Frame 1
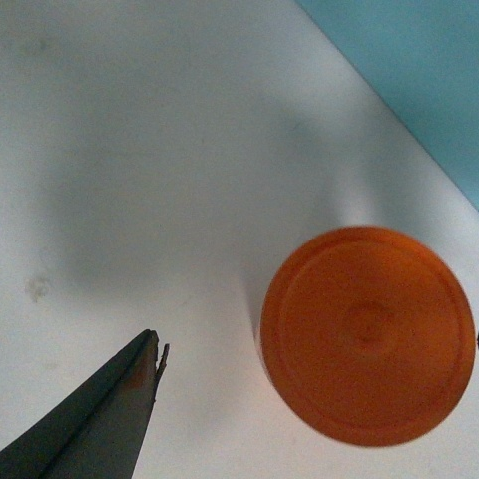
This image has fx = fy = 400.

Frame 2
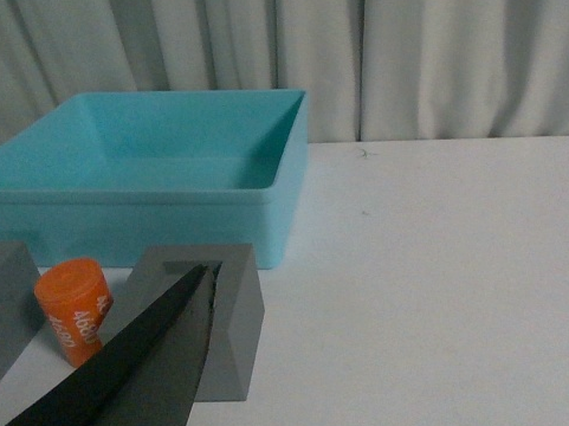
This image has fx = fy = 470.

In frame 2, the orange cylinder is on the left.
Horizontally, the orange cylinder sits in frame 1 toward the right.
